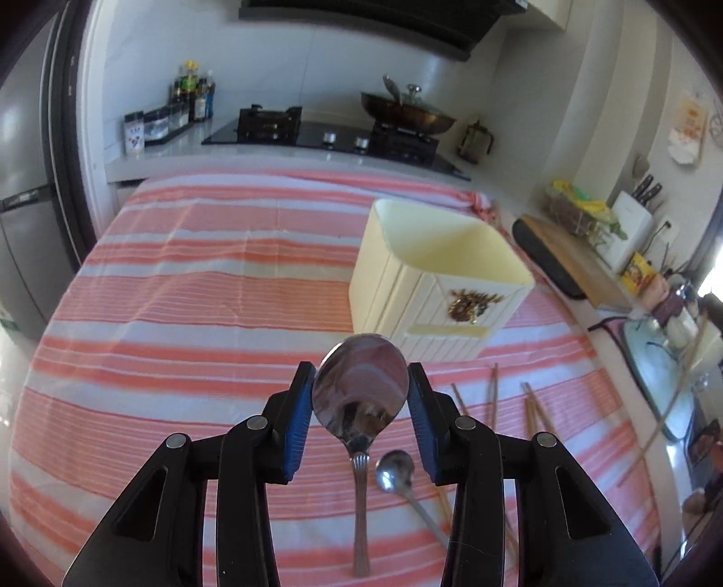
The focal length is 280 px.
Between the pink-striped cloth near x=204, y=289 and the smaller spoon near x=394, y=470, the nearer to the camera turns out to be the smaller spoon.
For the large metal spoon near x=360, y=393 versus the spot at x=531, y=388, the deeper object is the spot at x=531, y=388.
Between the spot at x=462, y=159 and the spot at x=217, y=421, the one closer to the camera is the spot at x=217, y=421.
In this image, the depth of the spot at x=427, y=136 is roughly 77.8 cm.
